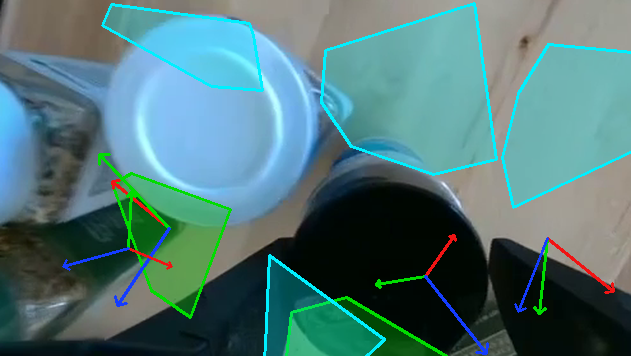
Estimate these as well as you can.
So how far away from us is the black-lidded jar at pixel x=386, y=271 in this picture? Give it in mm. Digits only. 90
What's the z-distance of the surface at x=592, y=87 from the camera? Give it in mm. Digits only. 176
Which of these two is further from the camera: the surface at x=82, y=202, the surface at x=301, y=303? surface at x=82, y=202
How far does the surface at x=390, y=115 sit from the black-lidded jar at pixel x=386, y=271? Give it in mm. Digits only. 115
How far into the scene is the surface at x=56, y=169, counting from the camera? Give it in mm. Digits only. 121
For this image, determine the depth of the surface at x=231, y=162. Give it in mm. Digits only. 95
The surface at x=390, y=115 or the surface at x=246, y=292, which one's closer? surface at x=246, y=292
